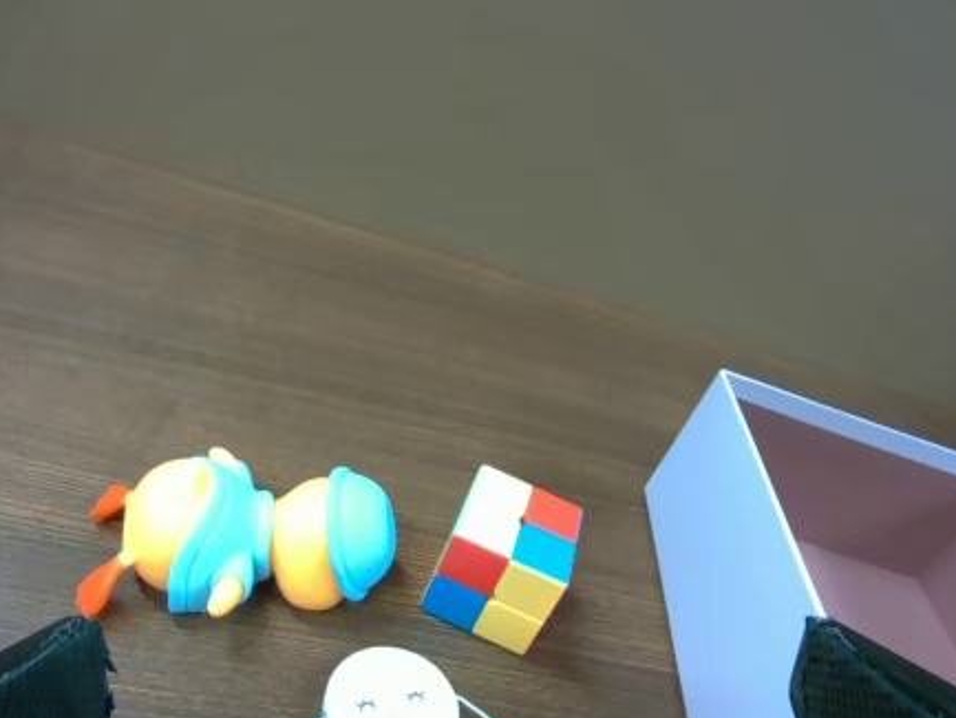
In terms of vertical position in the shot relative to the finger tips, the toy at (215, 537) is further up.
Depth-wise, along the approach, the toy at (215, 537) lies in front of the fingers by 13.9 cm.
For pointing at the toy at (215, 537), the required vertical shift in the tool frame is down.
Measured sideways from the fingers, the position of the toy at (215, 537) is 8.6 cm left.
